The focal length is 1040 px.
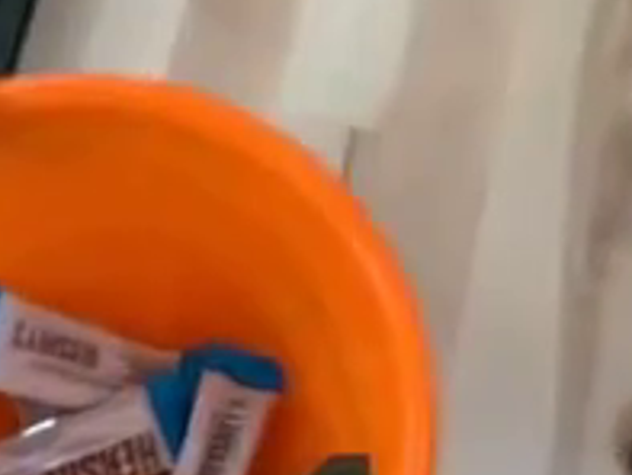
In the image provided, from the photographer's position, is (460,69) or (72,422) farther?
(460,69)

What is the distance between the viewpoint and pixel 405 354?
0.25 metres

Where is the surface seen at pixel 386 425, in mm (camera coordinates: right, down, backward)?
(18, 48, -264)

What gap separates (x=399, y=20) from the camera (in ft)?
1.40

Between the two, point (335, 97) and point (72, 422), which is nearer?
point (72, 422)

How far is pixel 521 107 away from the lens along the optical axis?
1.381 feet

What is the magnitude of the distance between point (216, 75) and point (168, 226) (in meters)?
0.11

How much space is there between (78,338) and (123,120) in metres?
0.10

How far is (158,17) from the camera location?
1.366 feet

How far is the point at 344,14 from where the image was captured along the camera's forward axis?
424mm

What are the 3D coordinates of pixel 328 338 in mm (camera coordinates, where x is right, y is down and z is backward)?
(4, 30, -307)

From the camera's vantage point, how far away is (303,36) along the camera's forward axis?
42.0cm

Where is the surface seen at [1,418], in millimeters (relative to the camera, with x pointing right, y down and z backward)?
(-101, 59, -345)

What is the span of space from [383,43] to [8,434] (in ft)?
0.68

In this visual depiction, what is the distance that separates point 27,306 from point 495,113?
0.20 metres

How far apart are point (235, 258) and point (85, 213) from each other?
0.154 ft

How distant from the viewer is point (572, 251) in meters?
0.41

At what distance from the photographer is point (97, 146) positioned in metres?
0.28

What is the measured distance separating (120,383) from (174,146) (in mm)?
106

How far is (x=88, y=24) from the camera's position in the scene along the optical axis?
0.41 meters
